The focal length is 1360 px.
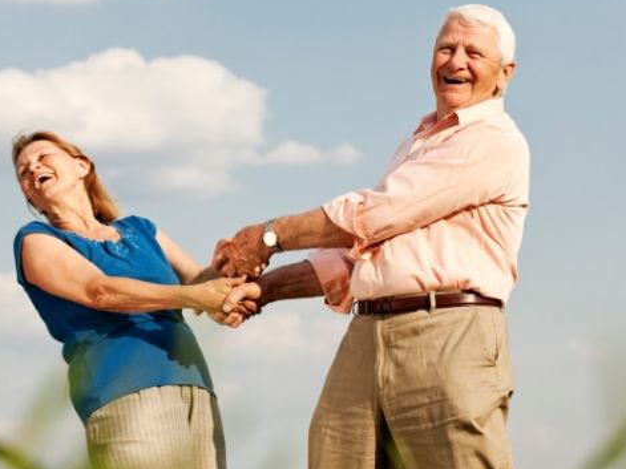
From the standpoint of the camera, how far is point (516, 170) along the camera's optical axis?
426 cm

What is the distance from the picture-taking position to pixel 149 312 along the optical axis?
4415mm

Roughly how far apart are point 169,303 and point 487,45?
1.31 m

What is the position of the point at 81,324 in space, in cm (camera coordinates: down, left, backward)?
(29, 74, -433)

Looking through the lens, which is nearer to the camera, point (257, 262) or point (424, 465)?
point (424, 465)

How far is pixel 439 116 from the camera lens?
4.48 m

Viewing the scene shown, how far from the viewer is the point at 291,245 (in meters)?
4.59

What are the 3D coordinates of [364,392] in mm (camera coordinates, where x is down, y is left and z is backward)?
(483, -158, -4139)

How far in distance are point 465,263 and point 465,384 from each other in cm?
38

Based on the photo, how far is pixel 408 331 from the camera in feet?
13.2

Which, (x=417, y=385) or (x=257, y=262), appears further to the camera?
(x=257, y=262)

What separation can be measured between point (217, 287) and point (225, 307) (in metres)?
0.10

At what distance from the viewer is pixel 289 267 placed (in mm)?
4897

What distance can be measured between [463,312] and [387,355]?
26cm

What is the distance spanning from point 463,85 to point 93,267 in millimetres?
1311

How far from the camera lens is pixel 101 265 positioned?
4.38 m

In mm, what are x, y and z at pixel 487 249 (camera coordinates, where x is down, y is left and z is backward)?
(45, -534, -4185)

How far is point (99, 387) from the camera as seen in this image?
4.15 meters

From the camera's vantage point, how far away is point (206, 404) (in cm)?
426

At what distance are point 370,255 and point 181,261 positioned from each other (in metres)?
1.04
